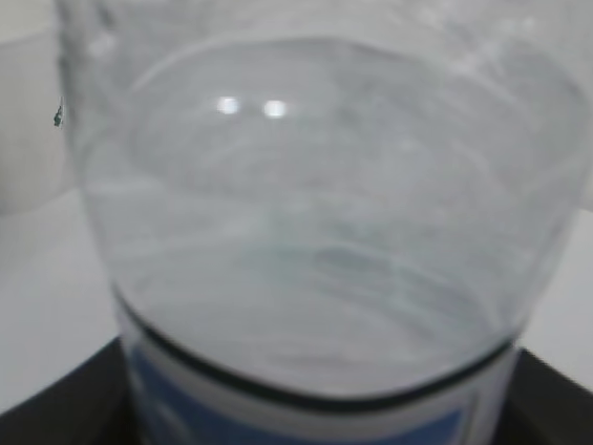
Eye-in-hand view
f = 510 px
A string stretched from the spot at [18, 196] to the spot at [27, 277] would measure 0.065 meters.
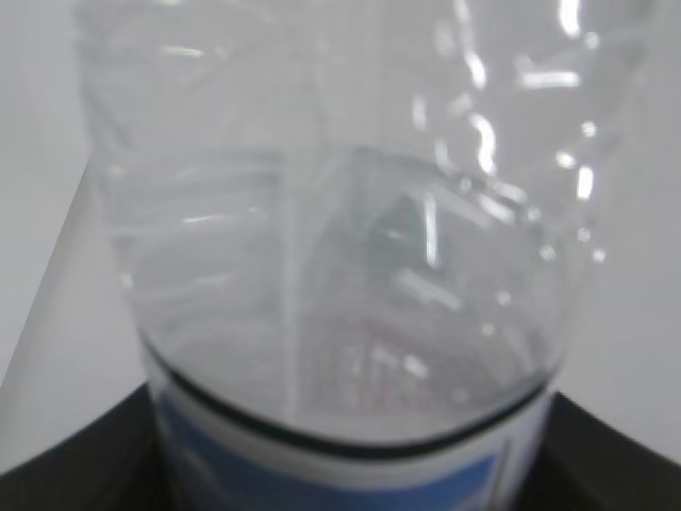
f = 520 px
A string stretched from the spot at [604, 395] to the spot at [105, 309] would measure 0.372 meters.
